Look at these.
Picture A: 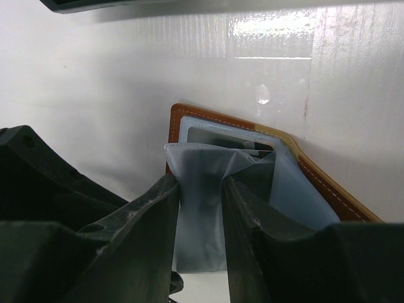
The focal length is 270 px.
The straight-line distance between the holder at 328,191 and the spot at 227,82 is 8.2 cm.
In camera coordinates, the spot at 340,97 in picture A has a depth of 12.5 cm.
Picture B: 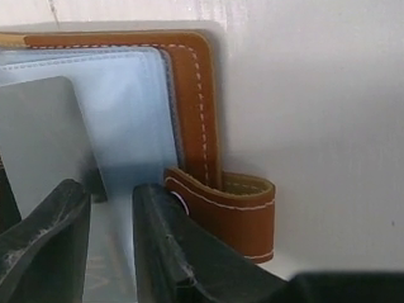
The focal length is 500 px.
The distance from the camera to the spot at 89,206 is 14.2 cm.
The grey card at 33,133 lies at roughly 14.8 cm from the camera.
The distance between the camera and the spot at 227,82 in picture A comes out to 15.6 cm.
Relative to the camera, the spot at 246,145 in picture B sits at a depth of 13.6 cm.
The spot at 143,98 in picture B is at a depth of 13.5 cm.
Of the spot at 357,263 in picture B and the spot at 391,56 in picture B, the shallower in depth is the spot at 391,56 in picture B.
